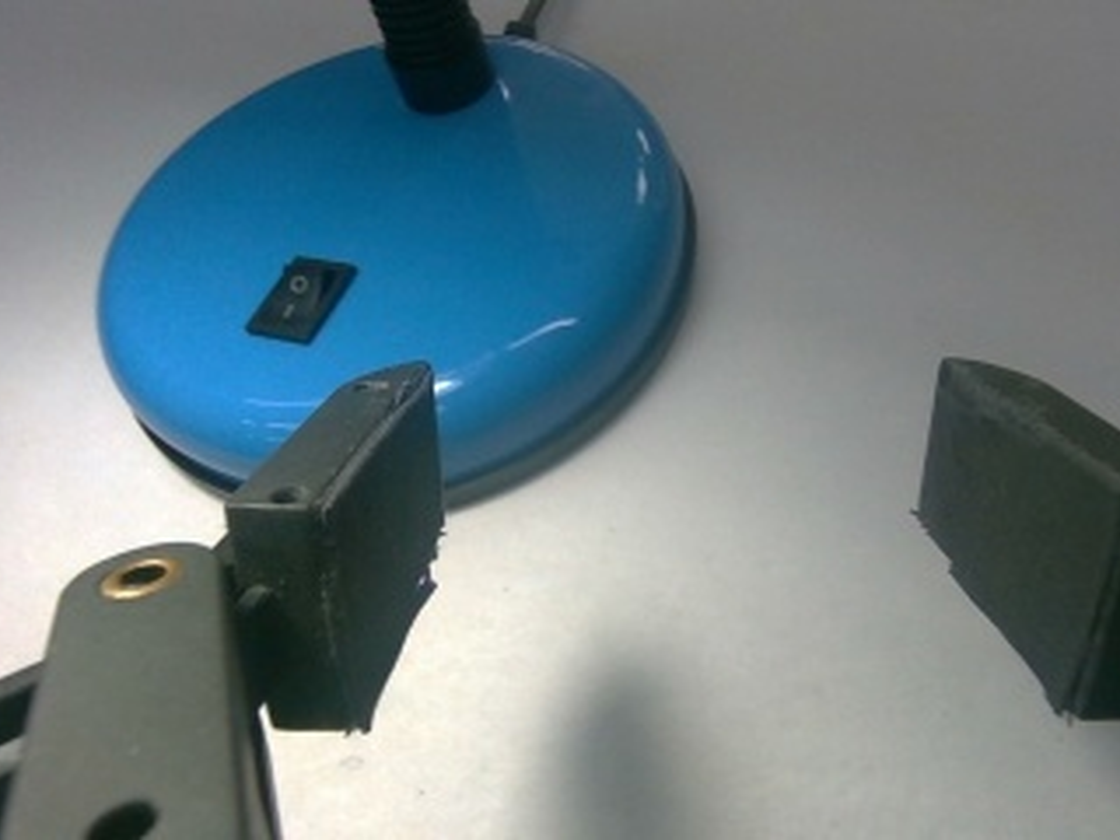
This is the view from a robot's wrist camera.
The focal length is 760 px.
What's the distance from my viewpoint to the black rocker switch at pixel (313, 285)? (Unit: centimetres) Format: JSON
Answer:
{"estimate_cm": 15.6}
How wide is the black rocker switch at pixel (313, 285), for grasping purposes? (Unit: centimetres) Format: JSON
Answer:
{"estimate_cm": 2.0}
